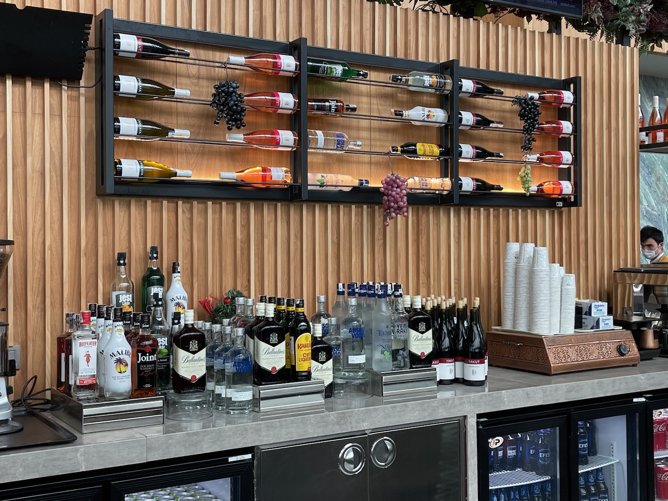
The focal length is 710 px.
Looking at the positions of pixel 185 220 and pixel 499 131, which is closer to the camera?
pixel 185 220

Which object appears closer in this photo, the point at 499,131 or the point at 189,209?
the point at 189,209

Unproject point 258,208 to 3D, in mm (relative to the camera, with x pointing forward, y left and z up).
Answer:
(3256, 343, 191)

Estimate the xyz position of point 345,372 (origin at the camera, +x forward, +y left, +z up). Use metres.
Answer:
(2.88, -0.05, -0.49)

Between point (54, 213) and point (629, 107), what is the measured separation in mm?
3427

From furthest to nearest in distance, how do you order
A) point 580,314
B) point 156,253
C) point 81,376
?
point 580,314, point 156,253, point 81,376

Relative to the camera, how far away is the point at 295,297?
3.34 metres

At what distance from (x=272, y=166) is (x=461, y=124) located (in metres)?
1.04

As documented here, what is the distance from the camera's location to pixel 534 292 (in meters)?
3.41

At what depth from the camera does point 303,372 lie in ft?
8.66

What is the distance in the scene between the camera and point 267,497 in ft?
8.05

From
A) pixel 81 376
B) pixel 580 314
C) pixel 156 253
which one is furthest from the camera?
pixel 580 314

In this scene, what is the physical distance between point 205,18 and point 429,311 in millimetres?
1636

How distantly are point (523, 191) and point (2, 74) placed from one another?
2.63m

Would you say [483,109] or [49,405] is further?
[483,109]

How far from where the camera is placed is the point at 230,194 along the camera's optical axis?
10.2 ft

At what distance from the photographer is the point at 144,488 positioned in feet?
7.38

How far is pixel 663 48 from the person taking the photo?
555 centimetres

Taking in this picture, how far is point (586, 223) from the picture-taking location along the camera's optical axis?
4.26m

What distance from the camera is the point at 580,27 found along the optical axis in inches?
178

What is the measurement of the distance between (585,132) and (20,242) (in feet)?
10.3

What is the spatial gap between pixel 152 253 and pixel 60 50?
0.85 m

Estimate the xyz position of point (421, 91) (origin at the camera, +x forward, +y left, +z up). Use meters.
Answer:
(3.67, -0.45, 0.82)
